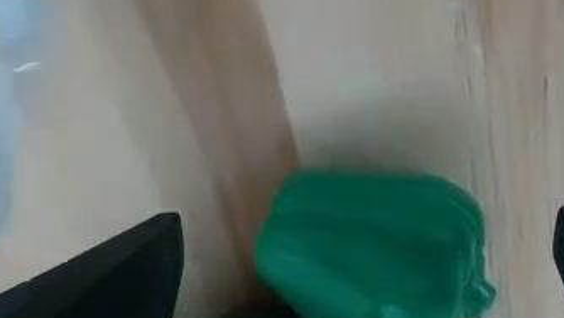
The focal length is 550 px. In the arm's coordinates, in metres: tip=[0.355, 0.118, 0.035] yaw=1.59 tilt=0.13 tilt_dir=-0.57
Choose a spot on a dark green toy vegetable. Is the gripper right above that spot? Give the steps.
Dark green toy vegetable: pixel (370, 273)
Where the gripper would land: (365, 181)
Gap right in the picture: about 0.001 m
Gap up in the picture: about -0.015 m
Picture right, in the arm's axes = (cos(yaw), sin(yaw)) = (cos(1.59), sin(1.59)) = (-0.019, 1.000)
Picture up, in the arm's axes = (-sin(yaw), cos(yaw)) = (-1.000, -0.019)
Move = gap right * picture right + gap up * picture up = 0.001 * (-0.019, 1.000) + (-0.015) * (-1.000, -0.019) = (0.015, 0.001) m
Goal = tip + move = (0.355, 0.118) + (0.015, 0.001) = (0.370, 0.119) m
Distance to move = sqrt(0.015^2 + 0.001^2) = 0.015 m
Lined up (within 0.02 m)? 0.015 < 0.02, so yes
